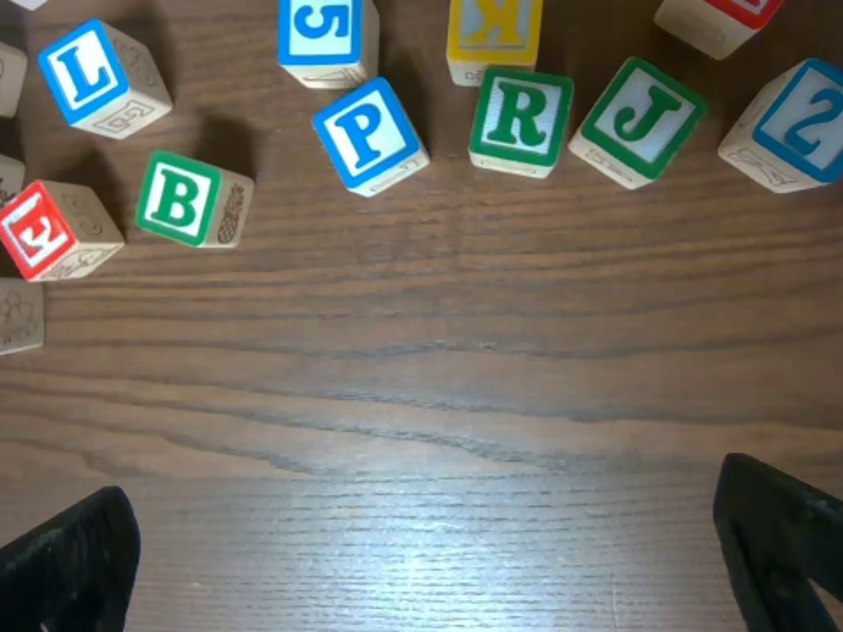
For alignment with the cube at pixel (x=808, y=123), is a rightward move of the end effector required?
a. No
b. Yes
b. Yes
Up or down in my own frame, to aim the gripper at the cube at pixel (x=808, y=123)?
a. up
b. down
a. up
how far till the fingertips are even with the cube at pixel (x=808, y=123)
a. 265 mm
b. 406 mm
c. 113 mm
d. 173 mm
c. 113 mm
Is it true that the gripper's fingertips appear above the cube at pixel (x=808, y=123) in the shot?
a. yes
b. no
b. no
